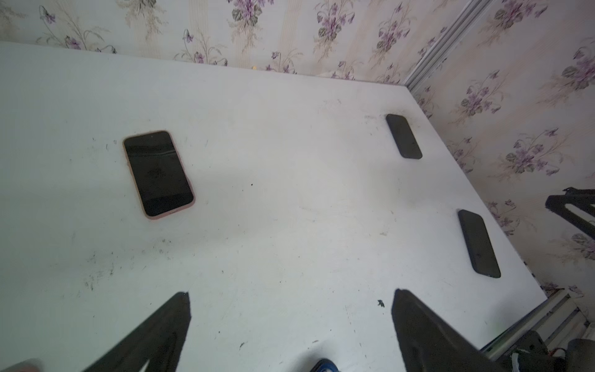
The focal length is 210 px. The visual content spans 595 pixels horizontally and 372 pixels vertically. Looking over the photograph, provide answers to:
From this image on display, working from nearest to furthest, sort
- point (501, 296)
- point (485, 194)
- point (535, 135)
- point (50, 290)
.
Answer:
point (50, 290)
point (501, 296)
point (535, 135)
point (485, 194)

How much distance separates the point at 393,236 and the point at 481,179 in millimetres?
477

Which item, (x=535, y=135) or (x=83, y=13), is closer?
(x=83, y=13)

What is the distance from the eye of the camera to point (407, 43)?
699mm

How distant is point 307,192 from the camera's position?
0.43 metres

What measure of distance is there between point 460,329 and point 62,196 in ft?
2.31

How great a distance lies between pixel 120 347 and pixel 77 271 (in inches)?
12.20

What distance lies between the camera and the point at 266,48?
1.850ft

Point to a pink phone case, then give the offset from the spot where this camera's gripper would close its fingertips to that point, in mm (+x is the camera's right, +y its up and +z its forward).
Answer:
(157, 173), offset (-224, 66, 252)

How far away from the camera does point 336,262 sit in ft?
1.25

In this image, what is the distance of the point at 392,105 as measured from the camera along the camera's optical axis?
27.60 inches

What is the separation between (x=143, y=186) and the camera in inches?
13.01

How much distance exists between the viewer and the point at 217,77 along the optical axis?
0.51 m

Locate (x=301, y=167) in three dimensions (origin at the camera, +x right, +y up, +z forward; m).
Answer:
(0.017, 0.033, 0.457)

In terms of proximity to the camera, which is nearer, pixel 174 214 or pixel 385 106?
pixel 174 214

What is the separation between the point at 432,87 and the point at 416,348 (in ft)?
3.08

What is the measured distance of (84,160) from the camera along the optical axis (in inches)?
12.98

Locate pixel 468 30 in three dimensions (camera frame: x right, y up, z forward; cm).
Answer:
(56.1, 45.9, 67.0)
